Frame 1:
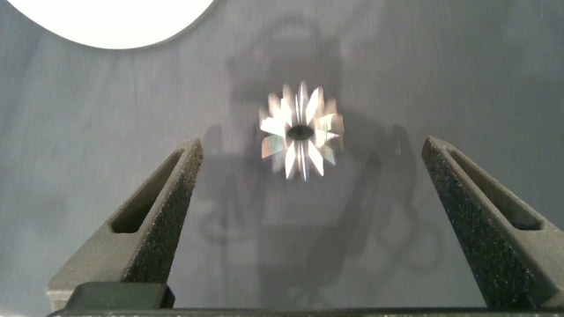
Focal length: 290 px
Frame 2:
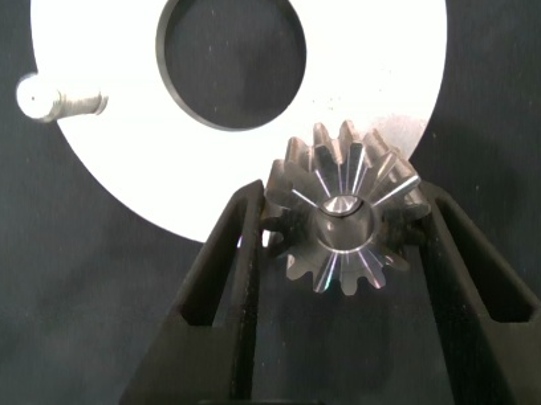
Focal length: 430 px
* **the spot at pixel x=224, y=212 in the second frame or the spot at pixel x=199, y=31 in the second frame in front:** the spot at pixel x=224, y=212 in the second frame
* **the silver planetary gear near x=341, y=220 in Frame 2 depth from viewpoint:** 11 centimeters
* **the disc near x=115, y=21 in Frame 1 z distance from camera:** 14 centimeters
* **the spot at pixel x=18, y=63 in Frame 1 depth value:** 16 centimeters
